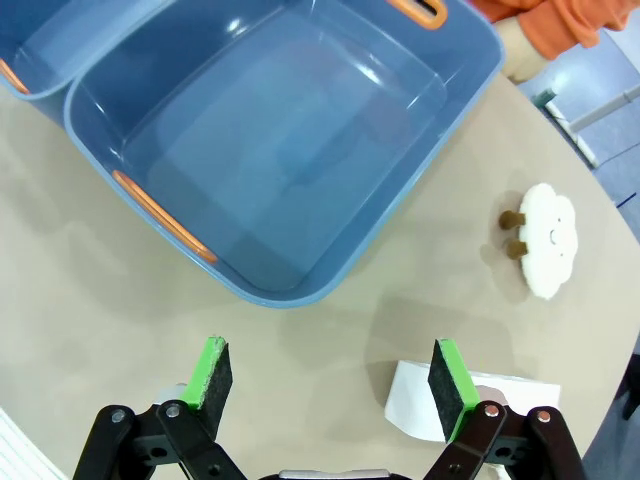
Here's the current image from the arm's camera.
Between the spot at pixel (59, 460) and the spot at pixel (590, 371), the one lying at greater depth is the spot at pixel (590, 371).
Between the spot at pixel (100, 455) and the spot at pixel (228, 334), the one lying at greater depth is the spot at pixel (228, 334).
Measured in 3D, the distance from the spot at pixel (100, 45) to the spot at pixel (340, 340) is 13.4 inches.
